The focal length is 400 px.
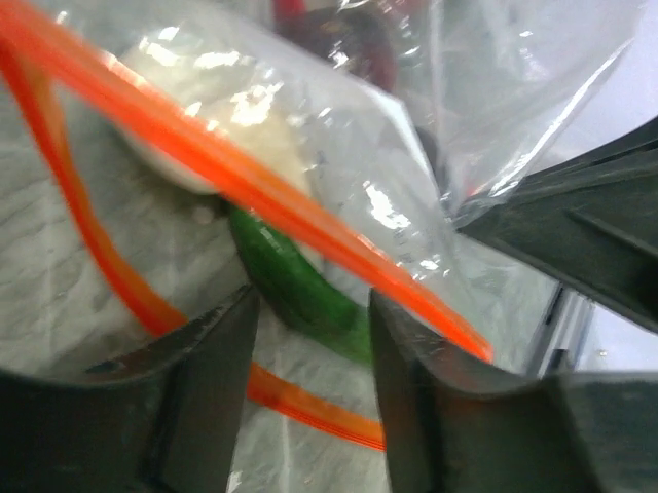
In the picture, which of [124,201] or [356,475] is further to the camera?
[356,475]

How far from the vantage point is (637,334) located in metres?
0.567

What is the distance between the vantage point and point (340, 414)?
7.17 inches

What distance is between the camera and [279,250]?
0.479 feet

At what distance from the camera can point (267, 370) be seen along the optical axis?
0.513 feet

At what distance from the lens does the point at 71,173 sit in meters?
0.115

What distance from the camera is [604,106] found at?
48.3cm

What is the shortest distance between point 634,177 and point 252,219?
0.414ft

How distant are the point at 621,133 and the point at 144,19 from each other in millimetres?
548

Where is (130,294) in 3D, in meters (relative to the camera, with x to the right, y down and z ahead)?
(-0.061, 0.014, 0.123)

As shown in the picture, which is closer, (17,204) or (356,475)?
(17,204)

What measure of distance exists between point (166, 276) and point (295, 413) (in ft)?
0.253

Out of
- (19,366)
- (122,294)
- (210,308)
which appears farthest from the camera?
(210,308)

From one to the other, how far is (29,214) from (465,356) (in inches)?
4.52

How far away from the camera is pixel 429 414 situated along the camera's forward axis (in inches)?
2.67

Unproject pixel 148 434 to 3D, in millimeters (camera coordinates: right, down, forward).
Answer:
(-28, 30, 63)

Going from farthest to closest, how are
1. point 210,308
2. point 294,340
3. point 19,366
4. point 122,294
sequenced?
point 294,340
point 210,308
point 122,294
point 19,366

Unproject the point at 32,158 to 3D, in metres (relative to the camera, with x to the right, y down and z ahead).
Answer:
(-0.080, -0.025, 0.108)

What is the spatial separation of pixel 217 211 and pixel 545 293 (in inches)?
16.14

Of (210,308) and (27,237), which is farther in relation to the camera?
(210,308)

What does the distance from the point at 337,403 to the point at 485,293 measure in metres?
0.186

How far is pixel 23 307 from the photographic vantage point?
0.337ft

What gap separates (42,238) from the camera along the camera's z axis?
10.8 centimetres
